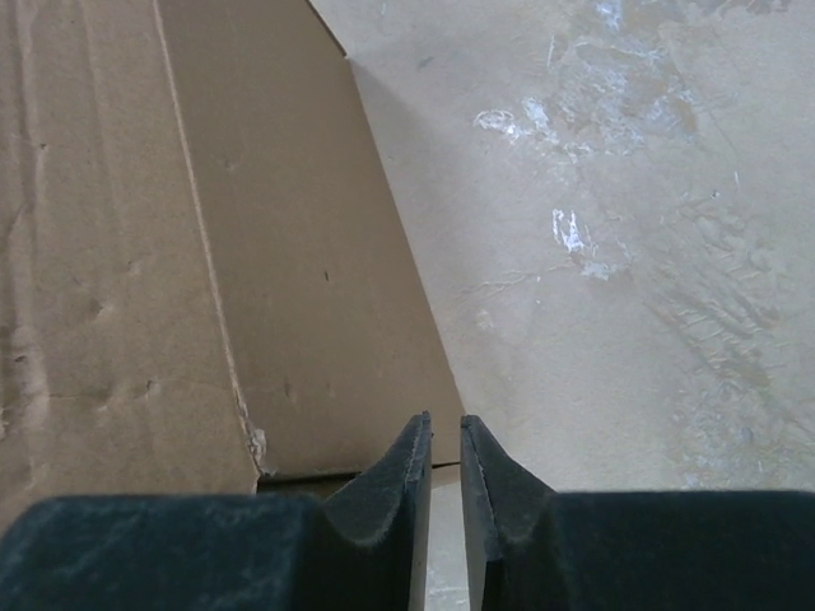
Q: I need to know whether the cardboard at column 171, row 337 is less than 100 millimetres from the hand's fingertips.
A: Yes
